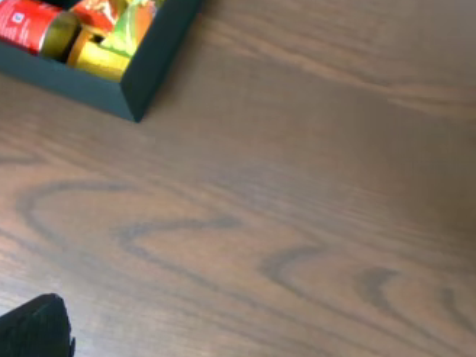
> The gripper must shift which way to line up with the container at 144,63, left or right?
left
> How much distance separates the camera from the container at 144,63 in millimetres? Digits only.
433
